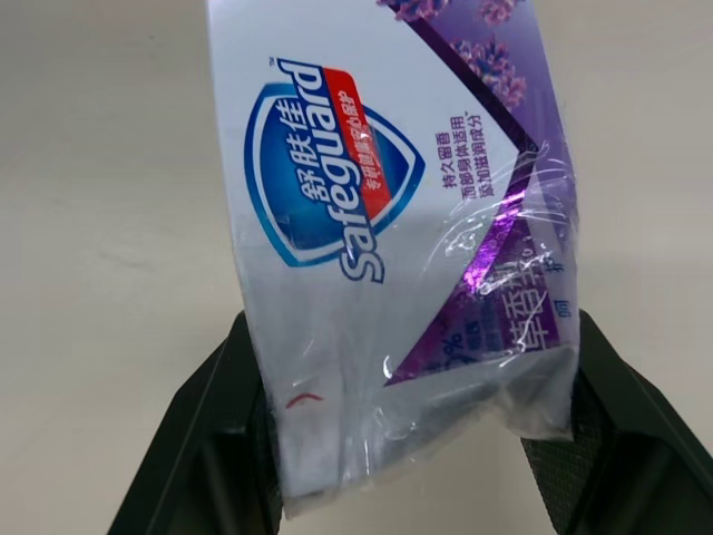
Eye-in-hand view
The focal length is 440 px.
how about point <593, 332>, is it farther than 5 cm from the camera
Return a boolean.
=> True
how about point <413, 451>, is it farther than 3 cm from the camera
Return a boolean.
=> True
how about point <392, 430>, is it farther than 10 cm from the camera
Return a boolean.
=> False
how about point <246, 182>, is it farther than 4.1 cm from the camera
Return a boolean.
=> True
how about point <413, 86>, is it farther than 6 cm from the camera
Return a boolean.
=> True
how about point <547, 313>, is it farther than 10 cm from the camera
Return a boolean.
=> False
